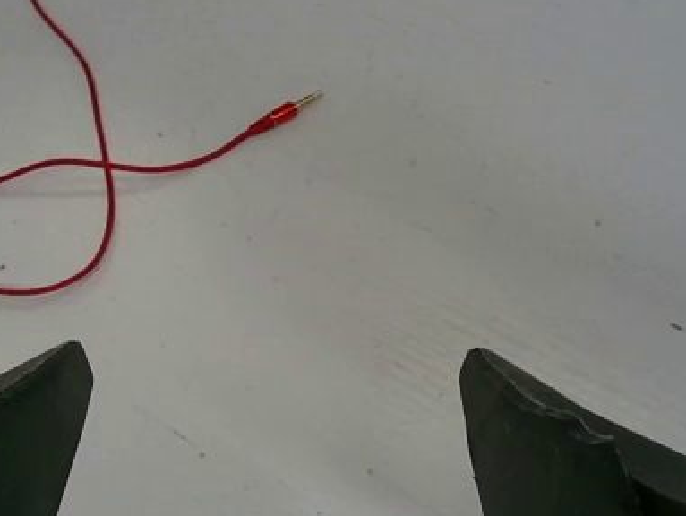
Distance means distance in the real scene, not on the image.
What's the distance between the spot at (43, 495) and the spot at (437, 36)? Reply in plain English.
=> approx 27.5 cm
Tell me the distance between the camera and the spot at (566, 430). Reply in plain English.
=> Depth: 9.9 cm.
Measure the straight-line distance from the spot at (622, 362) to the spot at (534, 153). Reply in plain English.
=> 9.5 cm or so.
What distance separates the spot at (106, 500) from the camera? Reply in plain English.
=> Roughly 29.7 cm from the viewpoint.
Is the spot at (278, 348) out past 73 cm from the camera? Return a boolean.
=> False
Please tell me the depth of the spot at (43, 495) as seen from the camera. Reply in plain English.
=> 12.1 cm from the camera.
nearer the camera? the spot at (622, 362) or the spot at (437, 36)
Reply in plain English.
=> The spot at (622, 362) is closest.
